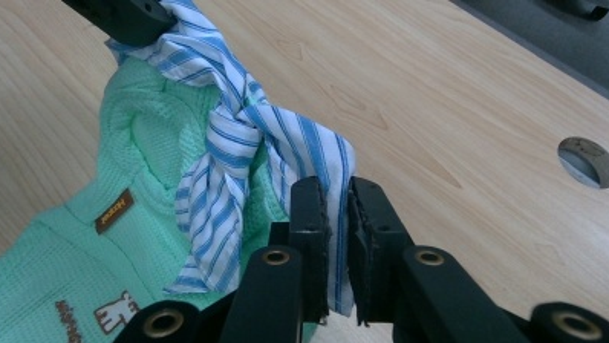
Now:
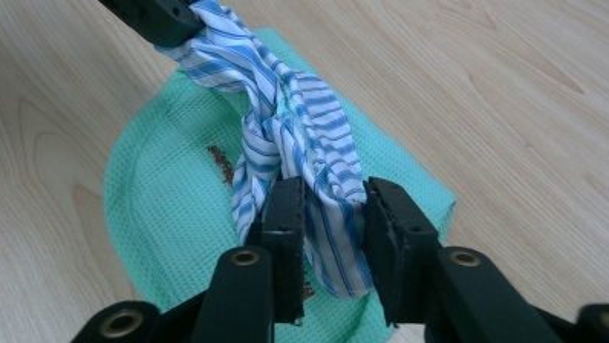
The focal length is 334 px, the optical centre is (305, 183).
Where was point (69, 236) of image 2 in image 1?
out of view
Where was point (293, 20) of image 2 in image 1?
hidden
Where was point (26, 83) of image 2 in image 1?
out of view
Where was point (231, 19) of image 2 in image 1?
moved
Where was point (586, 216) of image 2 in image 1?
hidden
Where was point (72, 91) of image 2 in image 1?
out of view
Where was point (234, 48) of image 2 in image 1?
moved
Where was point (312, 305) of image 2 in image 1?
out of view
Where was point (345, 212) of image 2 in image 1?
moved
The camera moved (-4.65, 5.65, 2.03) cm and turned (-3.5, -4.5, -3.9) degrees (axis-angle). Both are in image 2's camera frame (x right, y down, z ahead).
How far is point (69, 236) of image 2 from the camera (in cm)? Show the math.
Same point in image 1: out of view, so can't triangulate
Depth by eye: about 16.5 cm
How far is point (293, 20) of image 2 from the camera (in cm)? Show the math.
Same point in image 1: hidden, so can't triangulate
Depth by eye: about 23.0 cm
